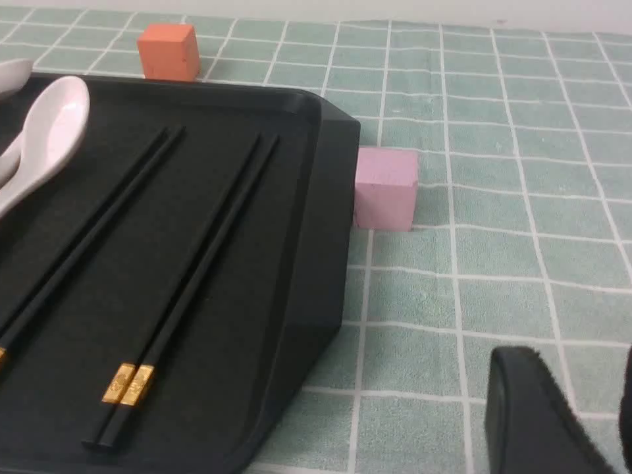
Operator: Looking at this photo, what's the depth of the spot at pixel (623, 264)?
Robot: 32.9 centimeters
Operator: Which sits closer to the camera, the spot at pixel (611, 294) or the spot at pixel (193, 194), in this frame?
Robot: The spot at pixel (611, 294)
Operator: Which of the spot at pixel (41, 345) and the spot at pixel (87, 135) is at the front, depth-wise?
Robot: The spot at pixel (41, 345)
